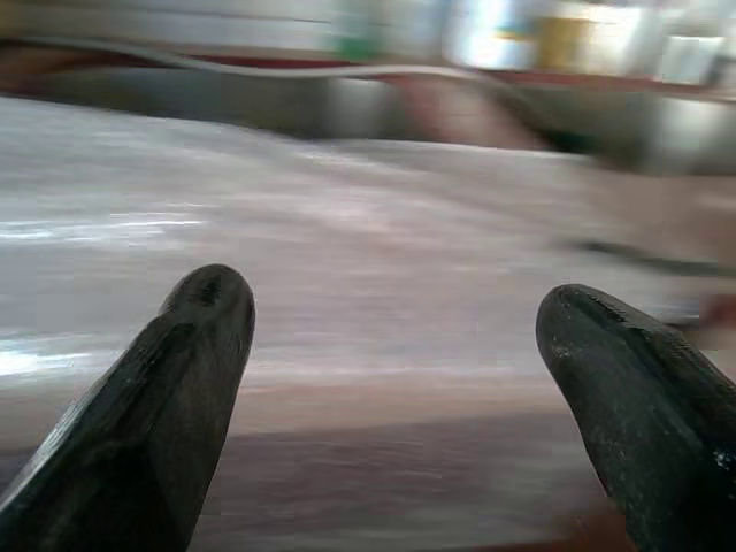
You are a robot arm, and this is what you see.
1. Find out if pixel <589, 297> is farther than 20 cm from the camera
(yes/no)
No.
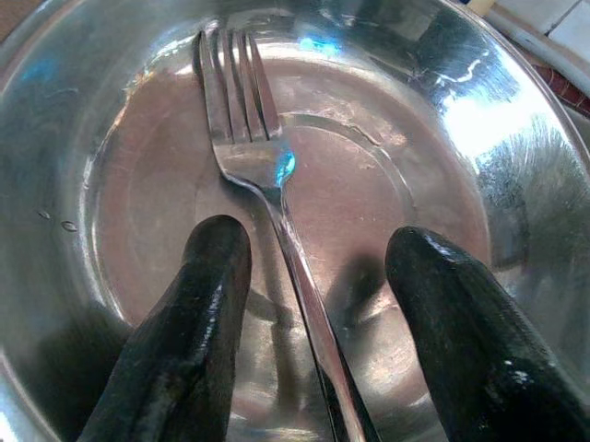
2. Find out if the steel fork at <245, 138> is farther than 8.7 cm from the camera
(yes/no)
Yes.
